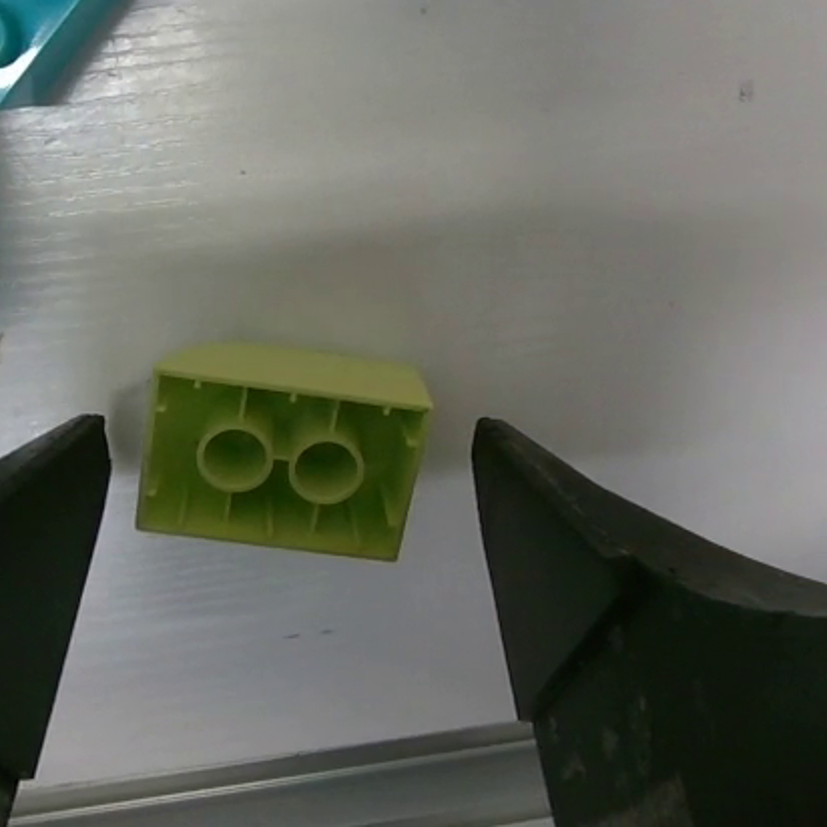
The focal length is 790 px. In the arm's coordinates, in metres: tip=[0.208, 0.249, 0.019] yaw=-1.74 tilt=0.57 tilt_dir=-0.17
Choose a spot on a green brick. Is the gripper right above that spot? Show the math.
Green brick: at (276, 446)
Where the gripper would land: (288, 440)
Gap right in the picture ≈ -0.002 m
Gap up in the picture ≈ 0.004 m
Picture right, in the arm's axes = (cos(yaw), sin(yaw)) = (cos(-1.74), sin(-1.74)) = (-0.168, -0.986)
Picture up, in the arm's axes = (-sin(yaw), cos(yaw)) = (0.986, -0.168)
Move = gap right * picture right + gap up * picture up = -0.002 * (-0.168, -0.986) + 0.004 * (0.986, -0.168) = (0.004, 0.001) m
Target = tip + move = (0.208, 0.249) + (0.004, 0.001) = (0.212, 0.250) m
Length of the move = sqrt(0.004^2 + 0.001^2) = 0.004 m
Lined up (within 0.02 m)? 0.004 < 0.02, so yes
